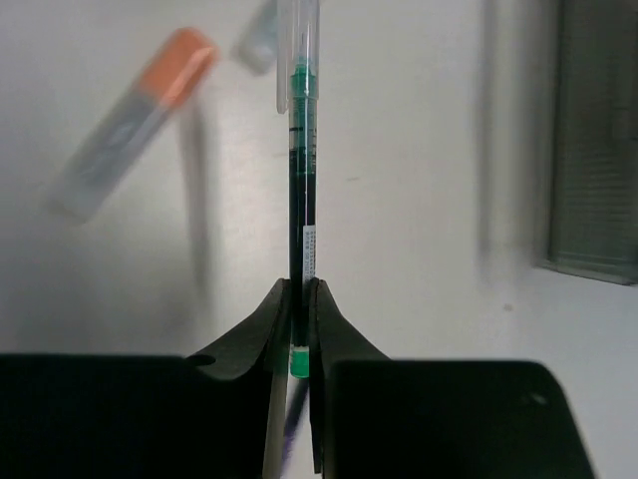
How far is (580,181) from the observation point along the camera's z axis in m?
0.306

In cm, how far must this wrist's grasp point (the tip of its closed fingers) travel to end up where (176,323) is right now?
11.8

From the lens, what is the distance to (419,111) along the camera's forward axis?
0.936 feet

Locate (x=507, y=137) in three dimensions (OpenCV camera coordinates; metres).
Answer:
(0.157, -0.090, 0.322)

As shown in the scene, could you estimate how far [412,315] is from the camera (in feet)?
0.980

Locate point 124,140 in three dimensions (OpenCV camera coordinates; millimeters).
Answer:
(-101, -54, 200)

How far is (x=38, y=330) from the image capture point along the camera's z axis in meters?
0.204

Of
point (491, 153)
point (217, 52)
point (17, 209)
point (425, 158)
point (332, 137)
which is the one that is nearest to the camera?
point (17, 209)

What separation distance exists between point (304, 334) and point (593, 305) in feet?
1.244

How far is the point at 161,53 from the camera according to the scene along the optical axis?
0.205 metres

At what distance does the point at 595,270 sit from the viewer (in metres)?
0.294

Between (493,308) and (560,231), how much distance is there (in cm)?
8.7

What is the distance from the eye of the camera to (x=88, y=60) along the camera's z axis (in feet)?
0.666

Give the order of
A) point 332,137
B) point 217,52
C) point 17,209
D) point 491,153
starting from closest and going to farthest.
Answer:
point 17,209
point 217,52
point 332,137
point 491,153

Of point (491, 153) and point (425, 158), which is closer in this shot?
point (425, 158)

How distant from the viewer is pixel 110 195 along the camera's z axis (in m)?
0.210

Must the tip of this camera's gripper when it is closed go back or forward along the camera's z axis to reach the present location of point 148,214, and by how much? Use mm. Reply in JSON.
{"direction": "forward", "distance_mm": 71}

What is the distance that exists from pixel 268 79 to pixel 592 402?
44.2 cm

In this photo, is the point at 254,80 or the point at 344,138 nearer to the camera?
the point at 254,80

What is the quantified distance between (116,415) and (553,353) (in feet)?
1.391

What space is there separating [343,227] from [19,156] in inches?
7.35

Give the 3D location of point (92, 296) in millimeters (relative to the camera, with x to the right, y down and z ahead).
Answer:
(-125, 28, 213)

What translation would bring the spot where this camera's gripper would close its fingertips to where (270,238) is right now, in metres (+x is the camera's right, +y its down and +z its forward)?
(-0.025, -0.021, 0.100)

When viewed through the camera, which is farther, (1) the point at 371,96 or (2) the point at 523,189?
(2) the point at 523,189

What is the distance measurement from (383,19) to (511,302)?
25.2 centimetres

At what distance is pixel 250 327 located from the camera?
96 millimetres

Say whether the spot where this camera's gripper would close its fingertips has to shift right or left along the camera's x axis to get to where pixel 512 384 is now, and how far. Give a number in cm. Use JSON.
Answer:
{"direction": "right", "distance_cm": 2.3}
